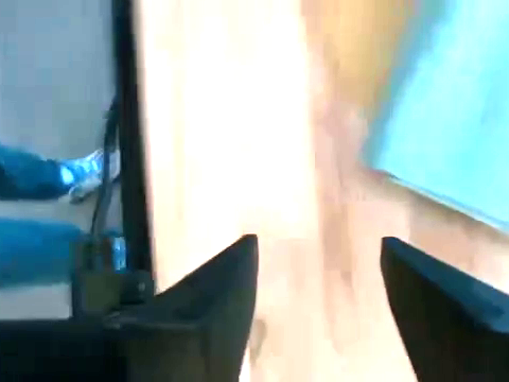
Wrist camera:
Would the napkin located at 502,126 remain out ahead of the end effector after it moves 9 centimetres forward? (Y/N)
N.
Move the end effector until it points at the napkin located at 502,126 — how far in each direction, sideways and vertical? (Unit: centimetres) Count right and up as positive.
(8.9, 2.8)
